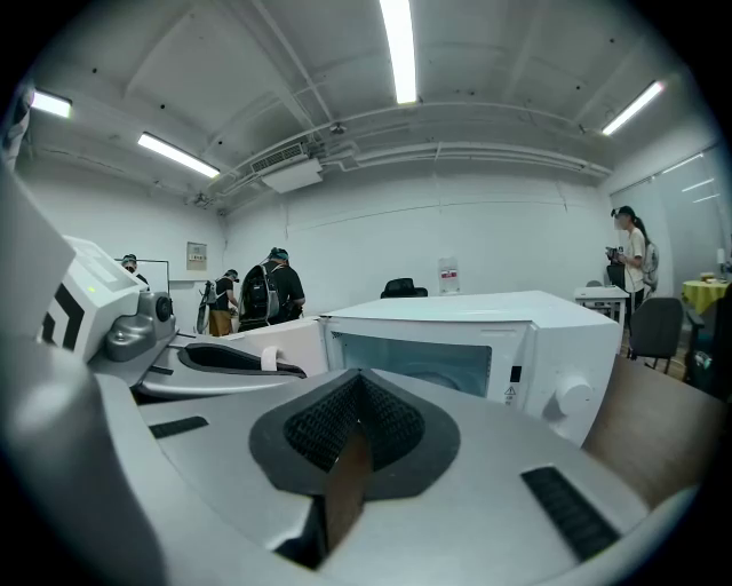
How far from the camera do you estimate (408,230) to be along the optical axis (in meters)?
2.37

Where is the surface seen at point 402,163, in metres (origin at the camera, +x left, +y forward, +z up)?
(-0.600, 2.349, 1.968)

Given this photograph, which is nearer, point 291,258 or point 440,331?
point 440,331

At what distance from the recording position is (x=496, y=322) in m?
0.17

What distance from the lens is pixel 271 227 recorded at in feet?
9.57

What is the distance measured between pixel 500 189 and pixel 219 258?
17.826ft

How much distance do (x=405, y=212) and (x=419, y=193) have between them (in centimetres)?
36.1

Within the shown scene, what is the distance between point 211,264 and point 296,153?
9.501ft

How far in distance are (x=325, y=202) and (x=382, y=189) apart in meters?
0.95

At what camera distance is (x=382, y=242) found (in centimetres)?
245.9

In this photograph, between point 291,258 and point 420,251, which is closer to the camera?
point 420,251

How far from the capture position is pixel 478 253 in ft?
7.03

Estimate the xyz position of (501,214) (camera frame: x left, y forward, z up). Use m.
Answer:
(-2.023, 2.037, 1.079)

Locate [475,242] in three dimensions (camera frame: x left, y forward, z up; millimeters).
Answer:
(-1565, 2148, 645)

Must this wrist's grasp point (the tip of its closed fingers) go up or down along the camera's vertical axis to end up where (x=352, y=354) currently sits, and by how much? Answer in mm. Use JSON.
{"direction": "down", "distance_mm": 110}

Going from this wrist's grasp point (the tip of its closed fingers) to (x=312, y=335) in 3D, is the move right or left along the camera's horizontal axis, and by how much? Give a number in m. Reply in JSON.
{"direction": "left", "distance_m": 0.089}

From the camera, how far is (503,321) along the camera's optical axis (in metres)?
0.16

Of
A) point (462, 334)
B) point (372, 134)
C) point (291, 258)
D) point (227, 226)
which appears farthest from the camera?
point (227, 226)

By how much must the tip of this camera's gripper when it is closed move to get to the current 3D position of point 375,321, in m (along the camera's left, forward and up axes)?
(-0.025, 0.159, 0.001)

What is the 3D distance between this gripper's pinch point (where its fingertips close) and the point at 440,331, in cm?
14.6

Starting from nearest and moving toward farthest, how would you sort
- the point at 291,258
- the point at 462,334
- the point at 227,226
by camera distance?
the point at 462,334 → the point at 291,258 → the point at 227,226

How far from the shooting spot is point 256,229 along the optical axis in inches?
118.15

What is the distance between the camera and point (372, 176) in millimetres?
2463

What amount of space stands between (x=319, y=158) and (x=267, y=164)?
749 mm

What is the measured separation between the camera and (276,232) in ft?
9.49

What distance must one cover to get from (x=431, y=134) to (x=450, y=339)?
9.928 ft

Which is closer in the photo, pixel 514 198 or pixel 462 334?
pixel 462 334
